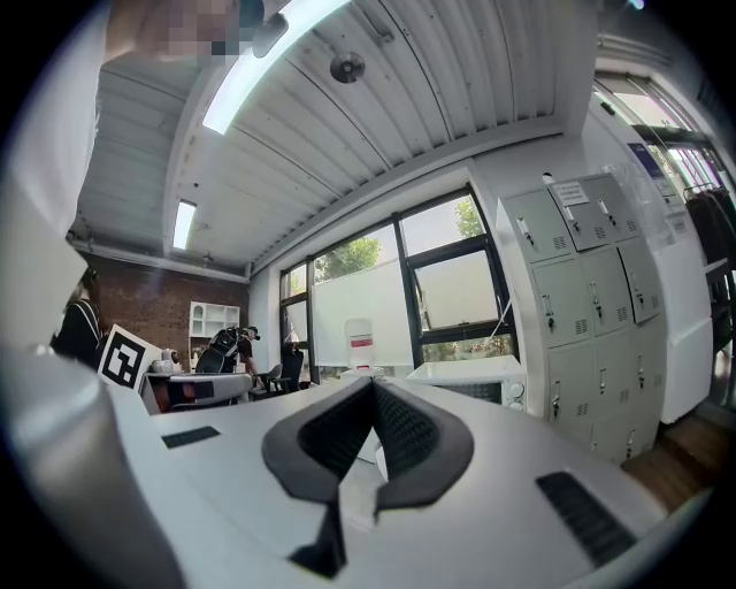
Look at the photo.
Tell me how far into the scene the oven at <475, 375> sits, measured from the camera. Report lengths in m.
0.49 metres

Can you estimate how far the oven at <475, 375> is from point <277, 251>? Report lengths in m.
3.25 metres

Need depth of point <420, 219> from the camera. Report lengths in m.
1.95 metres

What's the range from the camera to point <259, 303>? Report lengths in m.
3.18 metres

